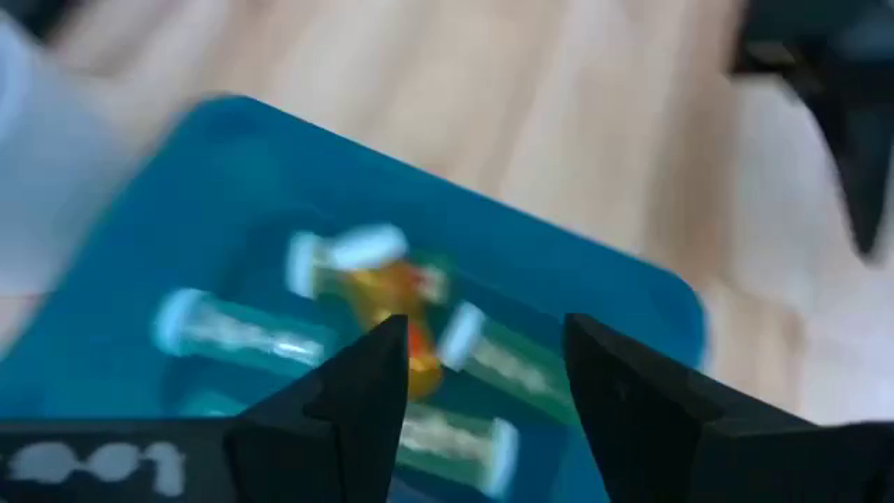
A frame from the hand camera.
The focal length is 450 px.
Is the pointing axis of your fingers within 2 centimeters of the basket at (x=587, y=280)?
No.
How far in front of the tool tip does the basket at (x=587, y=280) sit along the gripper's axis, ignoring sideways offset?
0.039 meters.
